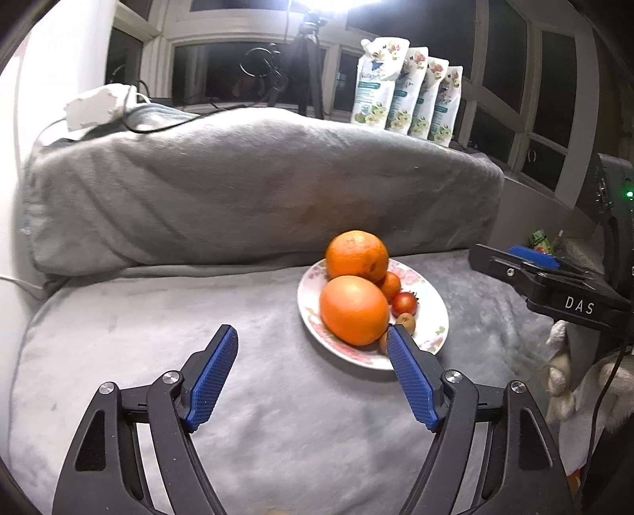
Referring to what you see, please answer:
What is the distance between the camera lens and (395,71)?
34.3 cm

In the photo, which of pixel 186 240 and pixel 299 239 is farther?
pixel 299 239

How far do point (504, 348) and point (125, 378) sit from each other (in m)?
0.46

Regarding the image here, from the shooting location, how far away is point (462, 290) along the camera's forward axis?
1.118 feet

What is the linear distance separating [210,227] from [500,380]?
39.8cm

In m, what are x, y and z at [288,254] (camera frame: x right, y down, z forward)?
(-0.033, -0.011, 0.332)

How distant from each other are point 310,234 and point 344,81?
902 mm

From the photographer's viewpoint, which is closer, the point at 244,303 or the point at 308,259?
the point at 244,303

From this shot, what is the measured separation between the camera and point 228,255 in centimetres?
30.5

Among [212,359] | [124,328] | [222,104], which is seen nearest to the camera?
[212,359]

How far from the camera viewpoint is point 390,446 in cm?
15.7

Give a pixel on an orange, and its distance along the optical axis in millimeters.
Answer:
[355,311], 213 millimeters

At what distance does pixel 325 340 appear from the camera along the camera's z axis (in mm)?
215

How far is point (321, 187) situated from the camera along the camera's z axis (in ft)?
0.90

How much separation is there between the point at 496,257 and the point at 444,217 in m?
0.29

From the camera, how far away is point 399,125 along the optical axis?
0.44 meters

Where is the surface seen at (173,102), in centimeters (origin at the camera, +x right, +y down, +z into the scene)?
(-57.6, -66.8, 72.2)

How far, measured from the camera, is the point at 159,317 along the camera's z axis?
23.5 centimetres
